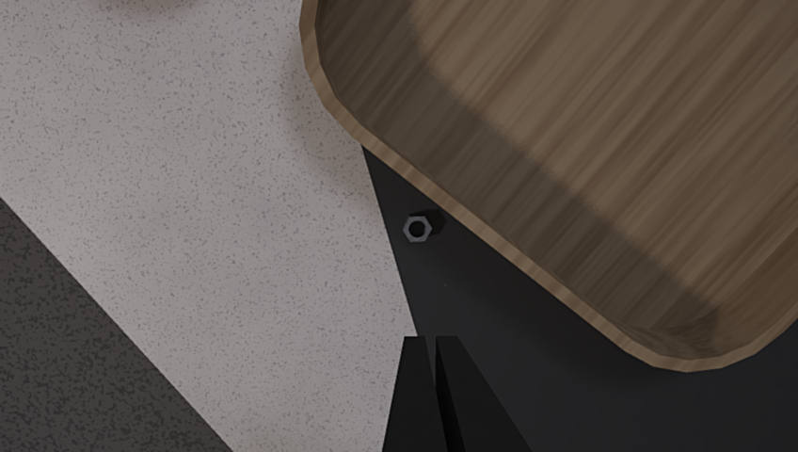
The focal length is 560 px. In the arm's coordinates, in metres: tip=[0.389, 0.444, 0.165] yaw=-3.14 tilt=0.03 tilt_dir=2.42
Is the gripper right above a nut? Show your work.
Nut: at (417, 236)
Going straight down, the gripper lands at: (404, 230)
Gap right in the image: about 0.007 m
Gap up in the image: about -0.004 m
Image right, in the arm's axes = (cos(yaw), sin(yaw)) = (cos(-3.14), sin(-3.14)) = (-1.000, -0.002)
Image up, in the arm's axes = (-sin(yaw), cos(yaw)) = (0.002, -1.000)
Move = gap right * image right + gap up * image up = 0.007 * (-1.000, -0.002) + (-0.004) * (0.002, -1.000) = (-0.007, 0.004) m
Target = tip + move = (0.389, 0.444) + (-0.007, 0.004) = (0.382, 0.448) m
Distance to move = sqrt((-0.007)^2 + 0.004^2) = 0.008 m
Lined up (within 0.02 m)? 0.008 < 0.02, so yes
